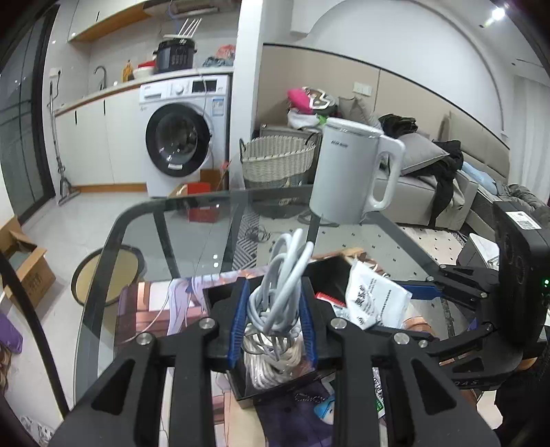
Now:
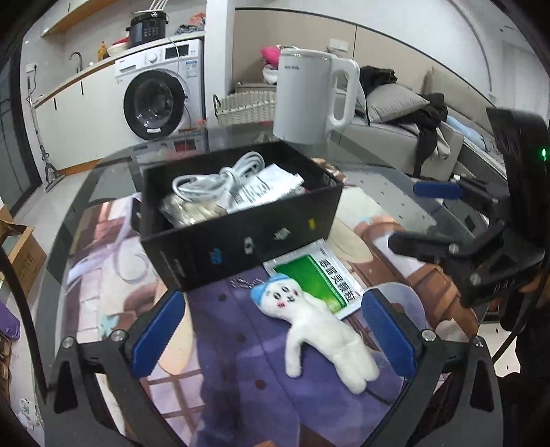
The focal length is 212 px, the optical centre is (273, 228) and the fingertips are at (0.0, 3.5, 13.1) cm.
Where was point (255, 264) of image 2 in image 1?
[315, 382]
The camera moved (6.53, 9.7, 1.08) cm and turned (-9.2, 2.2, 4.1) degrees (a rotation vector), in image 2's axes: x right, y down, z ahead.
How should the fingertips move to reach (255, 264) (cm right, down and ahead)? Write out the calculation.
Same point in image 1: (315, 382)
Lens distortion: too large to triangulate
Depth: about 19.6 cm
Right of the camera = (x - centre x) * depth / focal length = (255 - 273) * 19.6 / 212 = -1.7 cm
Down from the camera = (y - centre y) * depth / focal length = (264 - 228) * 19.6 / 212 = 3.3 cm
From the fingertips = (right, down, depth) - fingertips = (-1.7, 3.3, 19.6) - (0.0, 3.5, 13.1) = (-1.7, -0.2, 6.5) cm
Would closing now pinch that exact spot? no
